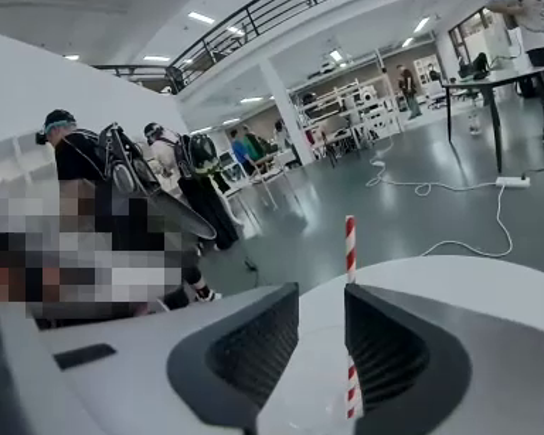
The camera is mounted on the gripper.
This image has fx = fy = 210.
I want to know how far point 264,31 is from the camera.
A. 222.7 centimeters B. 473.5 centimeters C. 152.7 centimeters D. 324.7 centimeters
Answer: D
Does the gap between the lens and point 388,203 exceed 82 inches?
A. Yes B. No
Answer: B
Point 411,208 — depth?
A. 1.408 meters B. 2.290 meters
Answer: A
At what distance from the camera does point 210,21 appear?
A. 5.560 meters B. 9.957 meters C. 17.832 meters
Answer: A
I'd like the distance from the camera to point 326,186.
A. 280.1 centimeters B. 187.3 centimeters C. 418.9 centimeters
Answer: A
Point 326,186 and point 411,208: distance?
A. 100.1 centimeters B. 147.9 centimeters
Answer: B
